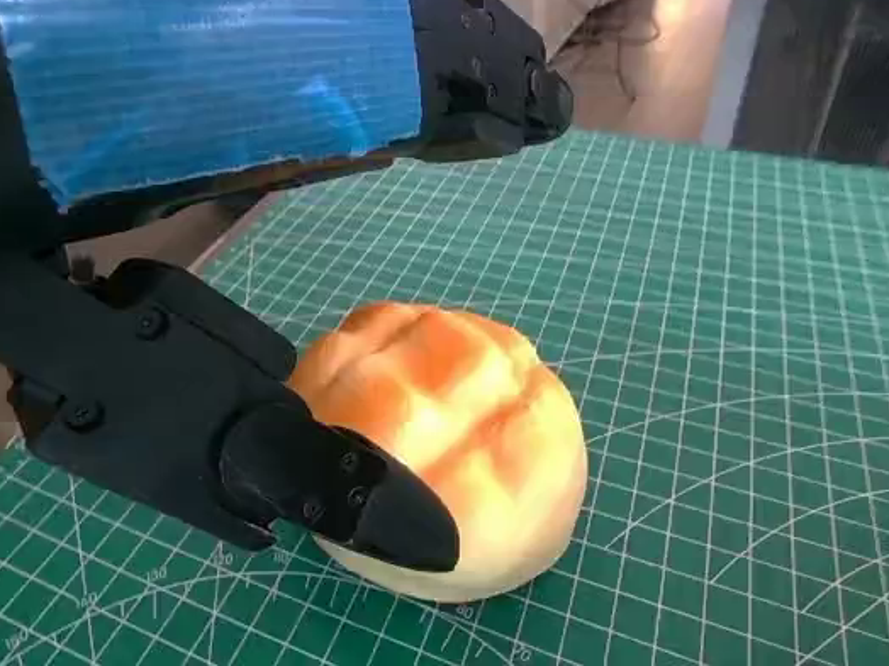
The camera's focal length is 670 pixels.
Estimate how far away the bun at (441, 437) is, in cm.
15.1
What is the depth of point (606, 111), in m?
1.980
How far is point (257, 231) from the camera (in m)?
0.279
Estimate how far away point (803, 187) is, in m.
0.290
